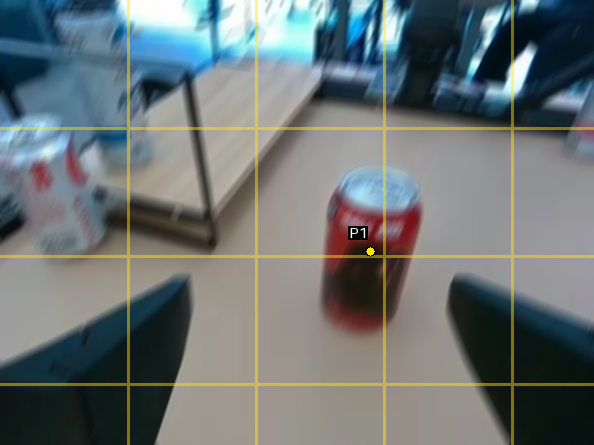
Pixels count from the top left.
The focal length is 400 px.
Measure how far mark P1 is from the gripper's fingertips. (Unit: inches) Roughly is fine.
7

